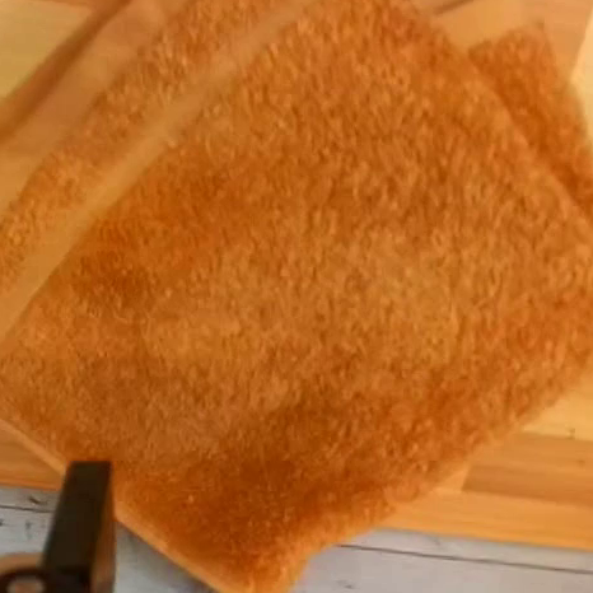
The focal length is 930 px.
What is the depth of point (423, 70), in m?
0.274
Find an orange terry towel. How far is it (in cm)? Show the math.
Location: (266, 292)
Edges: (128, 521), (456, 33)
Span in pixels = √((456 - 128)² + (521 - 33)²) = 588 px
Real span ≈ 18.9 cm
Depth = focal length × real span / span in pixels = 930 × 18.9 / 588 = 29.9 cm
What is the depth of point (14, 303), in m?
0.301
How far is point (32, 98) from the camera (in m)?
0.289
